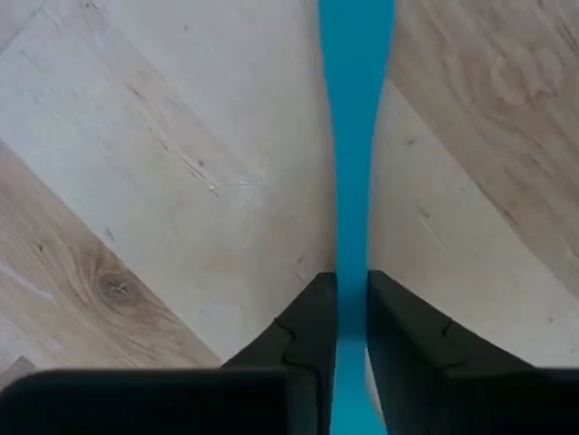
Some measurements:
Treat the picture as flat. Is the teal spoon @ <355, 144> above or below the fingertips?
above
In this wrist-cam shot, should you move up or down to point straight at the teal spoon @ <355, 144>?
up
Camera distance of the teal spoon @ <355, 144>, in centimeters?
10.2
